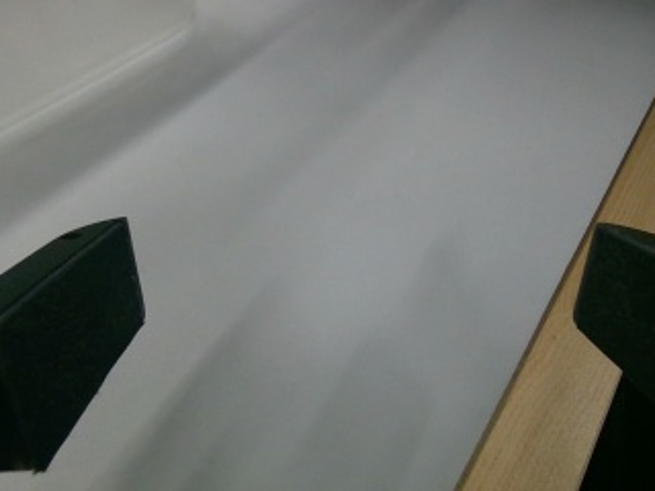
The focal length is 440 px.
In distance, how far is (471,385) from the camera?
127 millimetres

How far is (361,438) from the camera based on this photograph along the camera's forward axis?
0.381 ft

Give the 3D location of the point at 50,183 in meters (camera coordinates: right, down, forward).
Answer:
(-0.097, -0.022, 0.153)

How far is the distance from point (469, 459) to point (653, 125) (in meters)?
0.180

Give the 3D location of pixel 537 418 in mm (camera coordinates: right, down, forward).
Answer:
(59, 49, 124)

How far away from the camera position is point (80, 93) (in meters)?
0.176

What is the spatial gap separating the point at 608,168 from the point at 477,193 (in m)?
0.062

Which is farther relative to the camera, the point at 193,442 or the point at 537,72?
the point at 537,72

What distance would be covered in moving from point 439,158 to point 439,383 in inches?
3.55

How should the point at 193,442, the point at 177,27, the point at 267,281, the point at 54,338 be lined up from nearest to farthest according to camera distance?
the point at 54,338, the point at 193,442, the point at 267,281, the point at 177,27

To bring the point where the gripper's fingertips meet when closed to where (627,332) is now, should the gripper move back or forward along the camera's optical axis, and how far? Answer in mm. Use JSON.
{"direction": "back", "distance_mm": 36}

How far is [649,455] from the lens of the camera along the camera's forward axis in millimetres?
127

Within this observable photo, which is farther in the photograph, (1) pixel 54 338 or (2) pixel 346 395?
(2) pixel 346 395

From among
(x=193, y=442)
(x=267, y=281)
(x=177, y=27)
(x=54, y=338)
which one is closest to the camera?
(x=54, y=338)

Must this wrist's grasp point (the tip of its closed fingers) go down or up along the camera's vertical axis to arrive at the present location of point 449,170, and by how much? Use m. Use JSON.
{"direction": "up", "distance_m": 0.036}

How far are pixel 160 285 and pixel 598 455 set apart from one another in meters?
0.138

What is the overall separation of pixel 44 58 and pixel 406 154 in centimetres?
13.7

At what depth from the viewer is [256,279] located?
0.458 feet

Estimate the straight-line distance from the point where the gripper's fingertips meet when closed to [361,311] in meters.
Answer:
0.028

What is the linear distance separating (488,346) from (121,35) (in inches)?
7.01

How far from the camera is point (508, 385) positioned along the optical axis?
0.129 metres

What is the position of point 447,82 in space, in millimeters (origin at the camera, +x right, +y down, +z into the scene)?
(55, -74, 202)

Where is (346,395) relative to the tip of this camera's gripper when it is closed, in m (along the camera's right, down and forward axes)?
(-0.005, 0.035, 0.010)

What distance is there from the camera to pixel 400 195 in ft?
0.537

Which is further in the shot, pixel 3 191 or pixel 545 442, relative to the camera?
pixel 3 191

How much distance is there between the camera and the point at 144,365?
12.2cm

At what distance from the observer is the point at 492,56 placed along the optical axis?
21.7 centimetres
